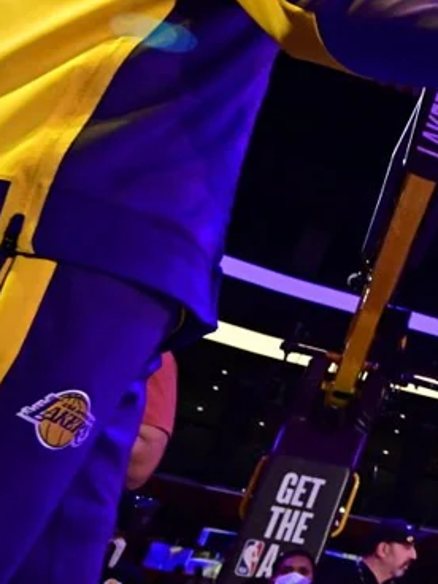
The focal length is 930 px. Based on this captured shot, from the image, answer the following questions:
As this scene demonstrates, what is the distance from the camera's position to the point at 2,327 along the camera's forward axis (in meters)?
0.94

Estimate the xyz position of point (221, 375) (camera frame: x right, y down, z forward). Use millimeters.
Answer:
(38, 1606, 18134)

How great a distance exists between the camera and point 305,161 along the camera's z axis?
15280 millimetres

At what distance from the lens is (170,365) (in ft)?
5.67

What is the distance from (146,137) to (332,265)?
48.7ft

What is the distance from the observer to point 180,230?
1.07 meters

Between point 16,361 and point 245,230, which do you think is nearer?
point 16,361

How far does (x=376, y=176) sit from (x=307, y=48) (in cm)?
1438

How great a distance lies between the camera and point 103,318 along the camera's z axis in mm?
991

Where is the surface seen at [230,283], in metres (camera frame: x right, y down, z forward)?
(0.19, -0.15, 14.96)

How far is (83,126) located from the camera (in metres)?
1.03

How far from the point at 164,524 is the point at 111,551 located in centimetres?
834

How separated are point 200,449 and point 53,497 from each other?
17472mm

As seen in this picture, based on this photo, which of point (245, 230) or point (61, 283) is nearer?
point (61, 283)

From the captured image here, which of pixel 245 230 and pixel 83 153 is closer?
pixel 83 153

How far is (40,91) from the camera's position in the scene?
1.04 metres

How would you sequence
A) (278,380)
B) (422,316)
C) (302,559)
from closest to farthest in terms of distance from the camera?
(302,559)
(278,380)
(422,316)

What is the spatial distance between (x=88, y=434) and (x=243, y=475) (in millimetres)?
16720

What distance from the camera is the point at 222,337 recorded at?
1544 cm

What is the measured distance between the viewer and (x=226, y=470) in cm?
1740

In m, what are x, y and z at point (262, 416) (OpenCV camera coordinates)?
(0.85, 2.45, 18.53)

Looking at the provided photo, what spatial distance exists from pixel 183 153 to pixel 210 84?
111 mm

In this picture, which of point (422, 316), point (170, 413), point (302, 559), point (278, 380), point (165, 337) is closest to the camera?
point (165, 337)
